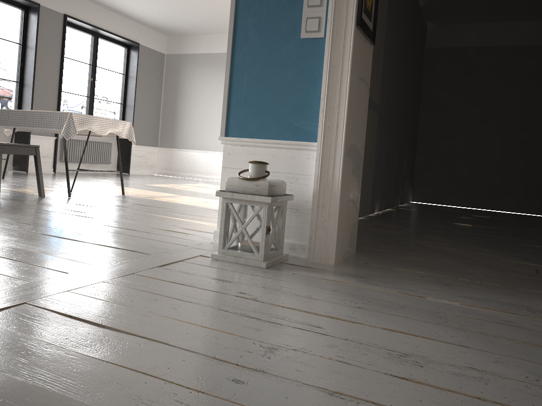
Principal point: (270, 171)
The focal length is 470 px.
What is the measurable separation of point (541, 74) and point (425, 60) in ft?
5.72

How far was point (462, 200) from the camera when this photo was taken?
765cm

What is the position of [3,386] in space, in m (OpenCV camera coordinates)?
(-0.52, 0.42, 0.91)

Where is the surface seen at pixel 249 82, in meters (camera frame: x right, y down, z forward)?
(-0.12, -0.48, 2.53)

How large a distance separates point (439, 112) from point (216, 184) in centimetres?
399

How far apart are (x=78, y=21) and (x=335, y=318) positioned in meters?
7.90

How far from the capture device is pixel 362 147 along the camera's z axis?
2625mm

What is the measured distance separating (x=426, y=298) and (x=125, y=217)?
2.26 m

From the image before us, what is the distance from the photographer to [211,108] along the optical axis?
964 cm

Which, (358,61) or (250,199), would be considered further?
(358,61)

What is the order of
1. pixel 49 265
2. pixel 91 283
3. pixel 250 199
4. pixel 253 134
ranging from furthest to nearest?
1. pixel 253 134
2. pixel 250 199
3. pixel 49 265
4. pixel 91 283

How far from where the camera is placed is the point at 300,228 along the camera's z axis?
2.40 meters

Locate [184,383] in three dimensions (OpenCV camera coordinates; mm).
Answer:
(-181, 447, 984)

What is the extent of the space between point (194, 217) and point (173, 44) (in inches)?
286

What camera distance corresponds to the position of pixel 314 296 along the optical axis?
5.64 ft

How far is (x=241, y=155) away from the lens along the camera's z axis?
254 cm

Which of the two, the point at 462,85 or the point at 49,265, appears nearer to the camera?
the point at 49,265

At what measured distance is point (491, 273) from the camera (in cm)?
240

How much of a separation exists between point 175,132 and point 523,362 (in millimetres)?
9252

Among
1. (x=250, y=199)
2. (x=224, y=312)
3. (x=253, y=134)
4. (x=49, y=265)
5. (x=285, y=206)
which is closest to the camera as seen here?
(x=224, y=312)

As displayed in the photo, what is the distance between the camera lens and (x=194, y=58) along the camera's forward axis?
9837 millimetres

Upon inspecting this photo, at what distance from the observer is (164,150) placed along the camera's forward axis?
1010cm

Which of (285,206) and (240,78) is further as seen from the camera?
(240,78)
